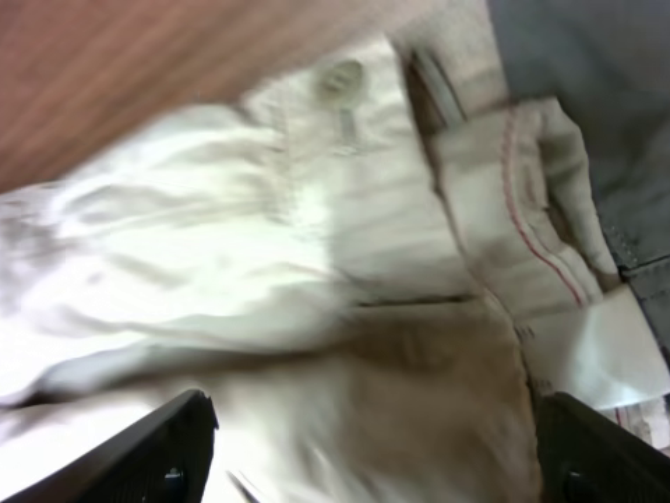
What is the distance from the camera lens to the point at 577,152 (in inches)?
5.08

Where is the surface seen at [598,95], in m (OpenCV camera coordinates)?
(0.073, -0.043, 0.119)

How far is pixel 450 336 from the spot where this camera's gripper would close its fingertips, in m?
0.08

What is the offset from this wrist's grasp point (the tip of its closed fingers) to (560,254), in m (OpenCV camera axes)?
(0.064, -0.033, 0.045)

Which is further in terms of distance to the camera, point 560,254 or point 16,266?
point 16,266

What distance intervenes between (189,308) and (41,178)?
0.11 metres

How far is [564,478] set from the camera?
3.14 inches

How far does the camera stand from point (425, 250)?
0.16 meters

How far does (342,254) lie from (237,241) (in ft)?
0.15

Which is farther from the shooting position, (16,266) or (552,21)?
(16,266)

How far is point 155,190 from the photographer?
0.685 ft

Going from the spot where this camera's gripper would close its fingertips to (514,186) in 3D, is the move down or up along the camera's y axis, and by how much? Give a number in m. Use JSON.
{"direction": "up", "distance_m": 0.055}

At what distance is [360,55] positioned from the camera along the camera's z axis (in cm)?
16.4

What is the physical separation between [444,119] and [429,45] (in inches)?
1.05

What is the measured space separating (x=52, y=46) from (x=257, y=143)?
0.365 feet

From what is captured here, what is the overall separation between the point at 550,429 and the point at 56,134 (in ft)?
0.82

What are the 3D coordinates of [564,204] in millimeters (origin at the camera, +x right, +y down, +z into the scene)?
(73, -15, 137)

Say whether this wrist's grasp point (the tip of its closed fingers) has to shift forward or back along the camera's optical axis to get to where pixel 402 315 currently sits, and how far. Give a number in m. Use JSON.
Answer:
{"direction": "forward", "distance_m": 0.083}

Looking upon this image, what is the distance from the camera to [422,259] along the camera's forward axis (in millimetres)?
163

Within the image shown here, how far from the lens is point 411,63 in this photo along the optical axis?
16.4 cm

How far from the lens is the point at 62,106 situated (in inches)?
8.86

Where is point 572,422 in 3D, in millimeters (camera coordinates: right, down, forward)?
(42, 30, 76)

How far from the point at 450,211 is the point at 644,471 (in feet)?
0.35

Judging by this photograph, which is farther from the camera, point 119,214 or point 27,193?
point 27,193

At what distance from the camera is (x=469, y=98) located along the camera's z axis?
0.16 metres

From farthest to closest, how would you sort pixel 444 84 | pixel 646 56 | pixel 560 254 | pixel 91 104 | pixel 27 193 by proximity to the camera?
pixel 27 193 → pixel 91 104 → pixel 444 84 → pixel 560 254 → pixel 646 56

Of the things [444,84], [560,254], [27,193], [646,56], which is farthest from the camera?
[27,193]
